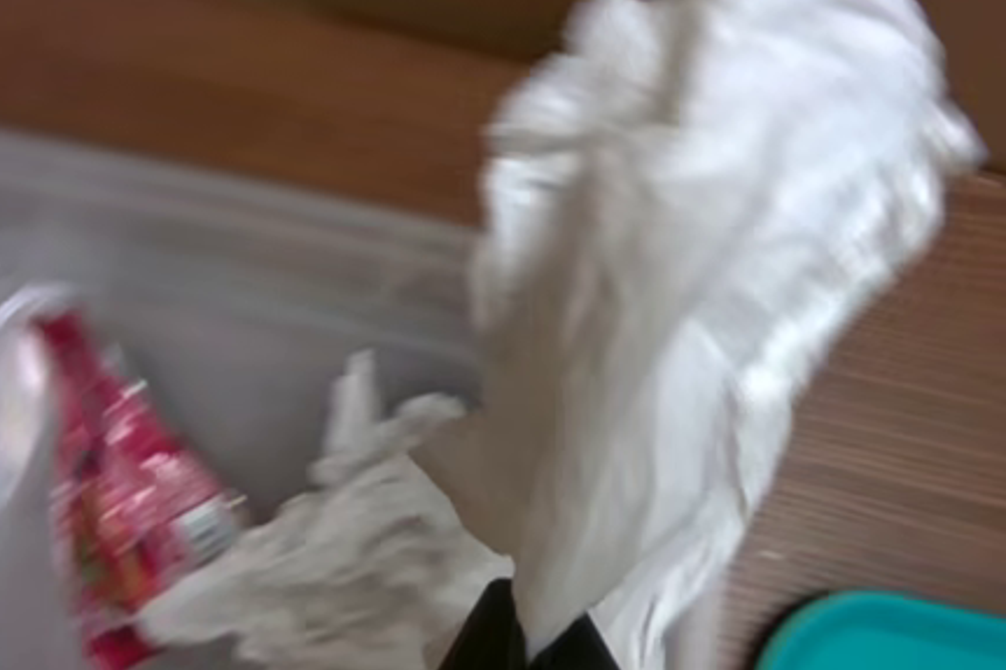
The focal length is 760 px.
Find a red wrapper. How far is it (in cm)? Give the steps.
Position in the image: (143, 503)
Edge pixels: (52, 499), (219, 483)
Apparent size = √((219 - 52)² + (499 - 483)²) = 168 px
Real size ≈ 6.2 cm
Distance = focal length · real size / apparent size = 760 · 6.2 / 168 = 28.0 cm
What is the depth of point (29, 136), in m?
0.359
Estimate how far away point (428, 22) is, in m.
0.379
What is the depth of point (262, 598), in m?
0.280
